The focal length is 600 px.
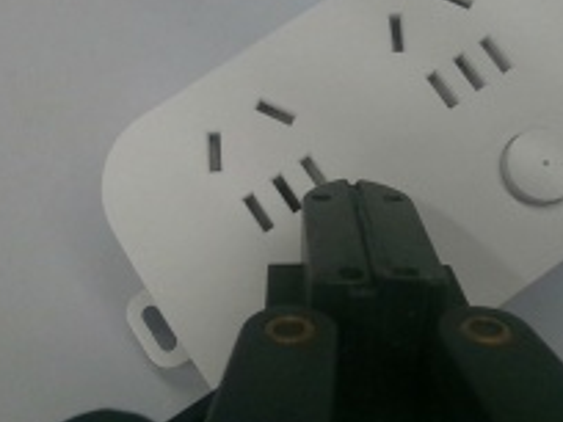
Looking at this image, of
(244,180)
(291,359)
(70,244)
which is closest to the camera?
(291,359)

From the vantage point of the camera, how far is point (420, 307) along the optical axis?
0.074 m

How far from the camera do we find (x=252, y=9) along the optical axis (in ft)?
0.489

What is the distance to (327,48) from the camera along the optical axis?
0.378 ft

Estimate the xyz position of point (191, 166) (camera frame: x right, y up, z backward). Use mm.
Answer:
(-17, 8, -112)

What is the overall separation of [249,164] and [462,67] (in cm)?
4.6

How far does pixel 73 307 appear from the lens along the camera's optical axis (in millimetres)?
140

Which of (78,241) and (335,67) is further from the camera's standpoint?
(78,241)

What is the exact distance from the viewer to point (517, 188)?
109mm

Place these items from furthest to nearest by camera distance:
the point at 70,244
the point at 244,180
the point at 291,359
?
the point at 70,244 > the point at 244,180 > the point at 291,359

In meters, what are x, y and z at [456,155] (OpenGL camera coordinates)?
(0.033, 0.010, -0.111)

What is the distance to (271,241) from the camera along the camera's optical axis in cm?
11.0

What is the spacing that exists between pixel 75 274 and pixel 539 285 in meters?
0.108

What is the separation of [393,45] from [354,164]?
2.5 centimetres

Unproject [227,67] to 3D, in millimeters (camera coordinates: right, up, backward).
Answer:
(-10, 28, -115)

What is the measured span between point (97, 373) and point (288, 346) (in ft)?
0.276

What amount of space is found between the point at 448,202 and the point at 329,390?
0.058 metres

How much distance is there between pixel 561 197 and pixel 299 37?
2.26 inches

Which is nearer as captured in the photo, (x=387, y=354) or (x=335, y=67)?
(x=387, y=354)

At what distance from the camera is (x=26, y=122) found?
0.146 metres

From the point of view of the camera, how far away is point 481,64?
0.114 metres

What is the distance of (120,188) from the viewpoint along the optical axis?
11.2cm
